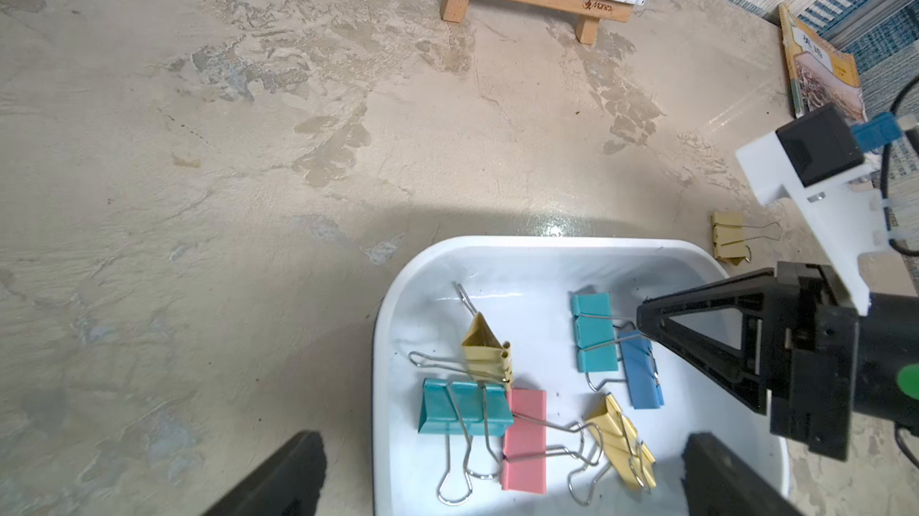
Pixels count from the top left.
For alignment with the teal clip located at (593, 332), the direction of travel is right.
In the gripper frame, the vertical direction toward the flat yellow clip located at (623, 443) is down.
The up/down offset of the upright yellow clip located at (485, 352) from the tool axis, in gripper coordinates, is 49 mm down.
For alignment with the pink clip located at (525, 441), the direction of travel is right.
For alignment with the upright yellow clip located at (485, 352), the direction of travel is left.
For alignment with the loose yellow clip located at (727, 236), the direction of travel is right.
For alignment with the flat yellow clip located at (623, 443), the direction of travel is right.
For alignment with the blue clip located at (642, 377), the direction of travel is right.
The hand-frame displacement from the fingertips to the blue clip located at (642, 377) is 98 mm right, 120 mm down and 138 mm forward.
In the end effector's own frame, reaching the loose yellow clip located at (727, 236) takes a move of 229 mm right, 88 mm down and 287 mm forward.
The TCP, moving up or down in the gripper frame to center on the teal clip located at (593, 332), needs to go 89 mm down.
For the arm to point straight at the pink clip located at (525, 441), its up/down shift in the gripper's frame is 112 mm down.
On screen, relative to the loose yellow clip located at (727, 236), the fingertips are lower.
